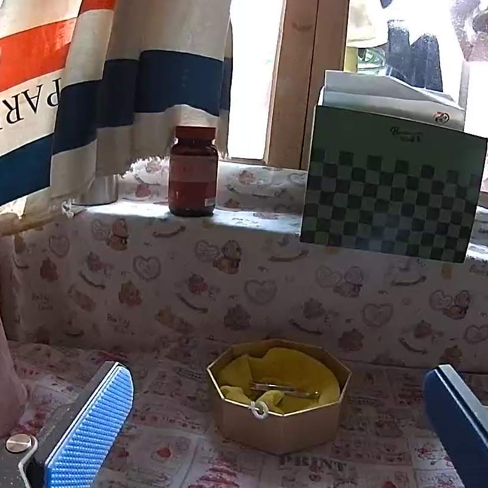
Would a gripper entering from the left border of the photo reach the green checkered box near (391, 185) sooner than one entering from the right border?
No
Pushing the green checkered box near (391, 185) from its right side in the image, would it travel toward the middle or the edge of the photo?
The middle
